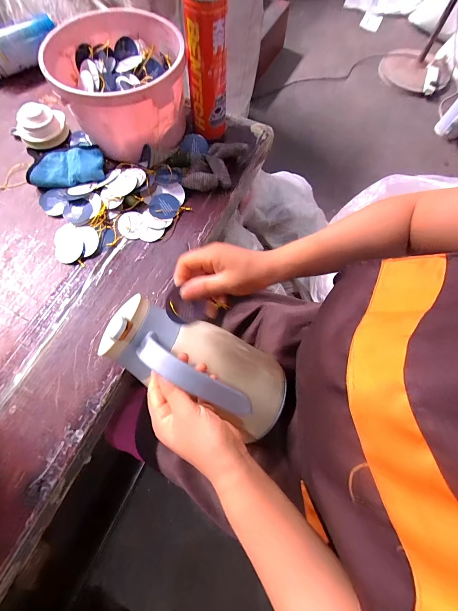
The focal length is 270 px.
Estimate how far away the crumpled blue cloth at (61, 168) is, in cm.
48.6
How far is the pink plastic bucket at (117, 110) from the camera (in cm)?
48.2
